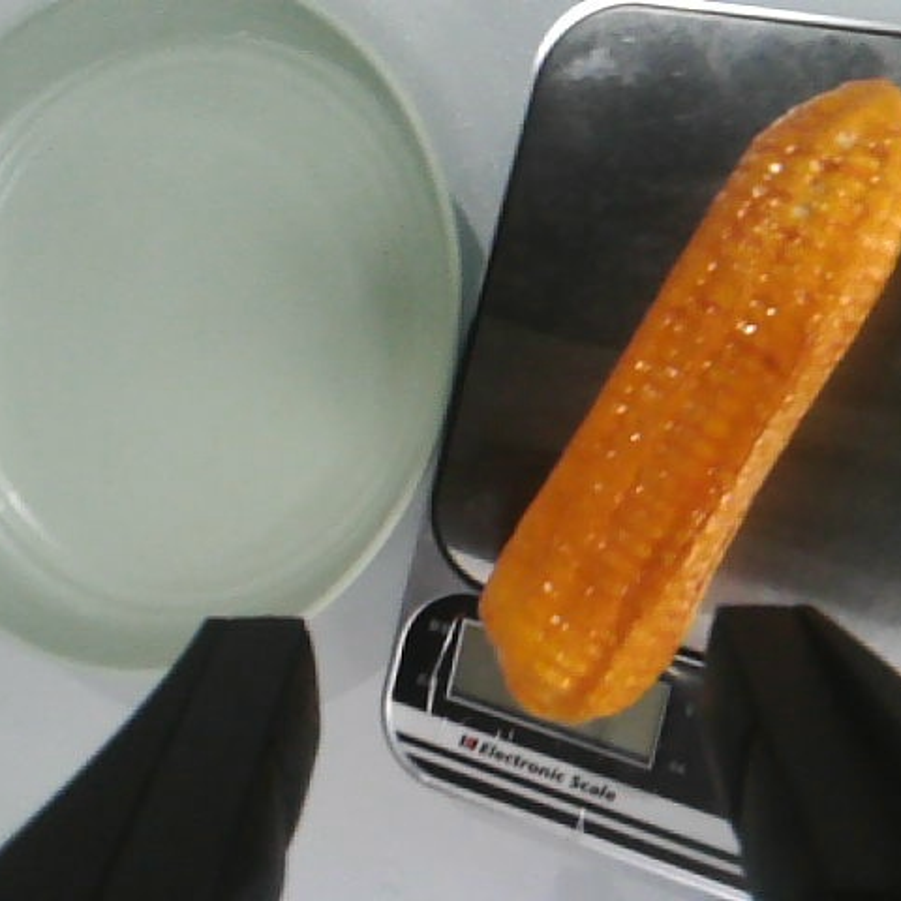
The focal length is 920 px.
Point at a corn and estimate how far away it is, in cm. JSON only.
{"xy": [603, 571], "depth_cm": 17.5}
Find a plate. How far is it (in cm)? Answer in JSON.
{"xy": [179, 291], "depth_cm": 28.4}
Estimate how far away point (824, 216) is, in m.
0.17
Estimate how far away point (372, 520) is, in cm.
24.6
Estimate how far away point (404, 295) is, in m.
0.26
